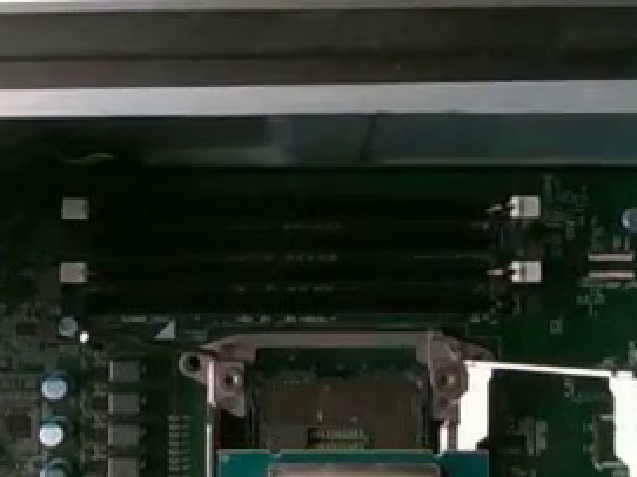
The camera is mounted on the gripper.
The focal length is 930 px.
(1) Would you say the surface at column 130, row 57 or the surface at column 259, row 191 is farther from the camera?
Solution: the surface at column 259, row 191
(2) nearer the camera? the surface at column 318, row 177 or the surface at column 365, row 135
Solution: The surface at column 365, row 135, I think.
(3) is the camera less than 500 mm away from the surface at column 196, row 224
(Y/N)
Solution: Y
(4) How far is the surface at column 245, row 151 from where the picture was taken in millimeters?
Solution: Its depth is about 286 mm.
(5) If I'm looking through this camera, how far away is the surface at column 123, row 402 in millimeters?
Solution: Approximately 300 mm.
(6) Report the point-to-point distance between the surface at column 245, row 151 and the surface at column 130, row 57. (Unit: millimeters)
Solution: Roughly 124 mm in a straight line.
